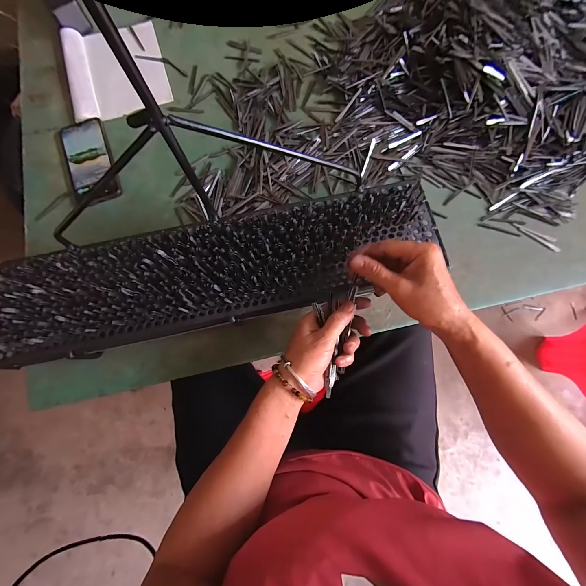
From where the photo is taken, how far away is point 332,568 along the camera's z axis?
0.635 ft

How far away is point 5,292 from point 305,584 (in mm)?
454

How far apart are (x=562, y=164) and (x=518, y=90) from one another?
0.466ft

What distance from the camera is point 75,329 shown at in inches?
13.40

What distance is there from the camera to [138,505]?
0.923 metres

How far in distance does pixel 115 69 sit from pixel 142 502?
1.224 m

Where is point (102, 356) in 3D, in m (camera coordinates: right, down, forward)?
(-0.284, 0.095, 0.402)

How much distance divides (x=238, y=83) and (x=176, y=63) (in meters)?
0.134

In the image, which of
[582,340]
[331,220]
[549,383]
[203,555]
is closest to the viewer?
[203,555]

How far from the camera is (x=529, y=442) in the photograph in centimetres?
27.0

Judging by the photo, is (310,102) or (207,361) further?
(310,102)

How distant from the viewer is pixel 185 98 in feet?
1.670

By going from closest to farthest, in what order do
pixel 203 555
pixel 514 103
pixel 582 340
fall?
1. pixel 203 555
2. pixel 514 103
3. pixel 582 340

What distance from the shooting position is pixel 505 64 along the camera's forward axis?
1.397 feet

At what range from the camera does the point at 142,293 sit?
0.342 meters

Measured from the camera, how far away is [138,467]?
931 mm

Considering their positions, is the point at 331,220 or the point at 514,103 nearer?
the point at 331,220

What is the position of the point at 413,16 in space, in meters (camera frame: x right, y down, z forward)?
(0.220, -0.504, 0.494)

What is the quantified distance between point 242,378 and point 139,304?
23.9 cm

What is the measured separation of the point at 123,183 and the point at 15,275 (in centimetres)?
21.0

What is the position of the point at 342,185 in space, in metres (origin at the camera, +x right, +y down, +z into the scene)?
(0.085, -0.184, 0.464)

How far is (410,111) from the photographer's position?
47.8cm
